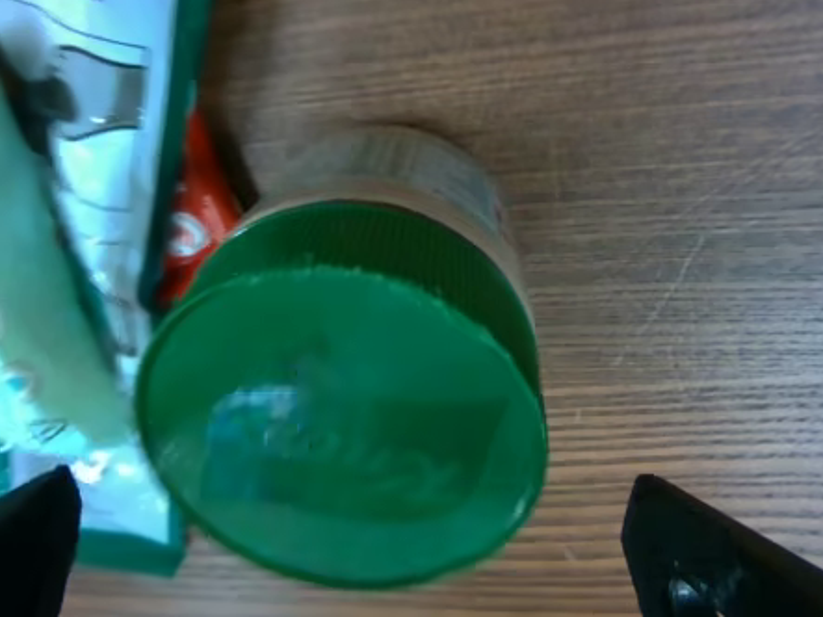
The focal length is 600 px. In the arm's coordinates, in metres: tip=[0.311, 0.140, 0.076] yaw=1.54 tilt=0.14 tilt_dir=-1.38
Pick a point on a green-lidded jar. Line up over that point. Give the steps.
Green-lidded jar: pixel (337, 413)
Going straight down, the gripper lands at: (351, 489)
Gap right in the image ≈ -0.002 m
Gap up in the image ≈ 0.015 m
Image right, in the arm's axes = (cos(yaw), sin(yaw)) = (cos(1.54), sin(1.54)) = (0.031, 1.000)
Image up, in the arm's axes = (-sin(yaw), cos(yaw)) = (-1.000, 0.031)
Move = gap right · image right + gap up · image up = -0.002 · (0.031, 1.000) + 0.015 · (-1.000, 0.031) = (-0.015, -0.002) m
New position = tip + move = (0.311, 0.140) + (-0.015, -0.002) = (0.296, 0.138) m
Length of the move = √((-0.015)² + (-0.002)²) = 0.015 m
Lined up before moving (within 0.02 m)? 0.015 < 0.02, so yes
